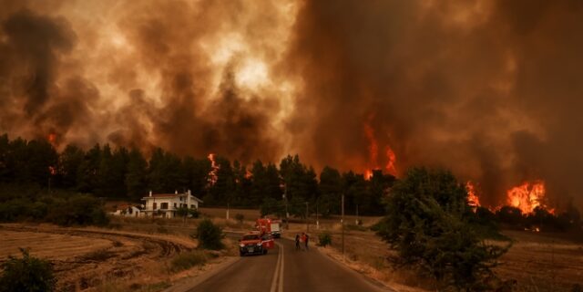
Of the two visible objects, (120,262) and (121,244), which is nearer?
(120,262)

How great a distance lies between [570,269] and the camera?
3775cm

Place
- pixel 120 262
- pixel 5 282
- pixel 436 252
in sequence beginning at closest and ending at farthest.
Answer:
pixel 5 282
pixel 436 252
pixel 120 262

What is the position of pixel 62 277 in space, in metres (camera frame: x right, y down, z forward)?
(-14.56, 8.36, 27.44)

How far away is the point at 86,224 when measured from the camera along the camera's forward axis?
7819cm

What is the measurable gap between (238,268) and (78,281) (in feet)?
33.4

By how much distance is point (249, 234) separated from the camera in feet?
153

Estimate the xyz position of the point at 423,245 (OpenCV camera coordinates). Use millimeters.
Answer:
(6735, 5057, 22094)

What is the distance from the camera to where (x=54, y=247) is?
45.2 meters

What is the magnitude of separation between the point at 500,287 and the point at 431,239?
4032 millimetres

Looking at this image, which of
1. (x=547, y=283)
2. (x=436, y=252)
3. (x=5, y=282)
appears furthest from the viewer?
(x=547, y=283)

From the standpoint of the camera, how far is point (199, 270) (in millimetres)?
30094

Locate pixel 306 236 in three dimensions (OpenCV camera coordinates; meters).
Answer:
(1.74, 10.49, 49.97)

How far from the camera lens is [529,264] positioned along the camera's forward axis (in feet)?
137

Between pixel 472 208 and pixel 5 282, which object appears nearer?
pixel 5 282

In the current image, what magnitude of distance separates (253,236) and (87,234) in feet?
105

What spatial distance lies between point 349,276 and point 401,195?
5.75 meters

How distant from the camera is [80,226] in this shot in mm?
76875

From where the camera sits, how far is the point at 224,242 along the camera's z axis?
58.8 m

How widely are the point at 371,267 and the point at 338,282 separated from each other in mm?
8814

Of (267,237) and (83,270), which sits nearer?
(83,270)

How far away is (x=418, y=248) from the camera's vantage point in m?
24.3

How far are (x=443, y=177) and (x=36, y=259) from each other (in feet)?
69.5
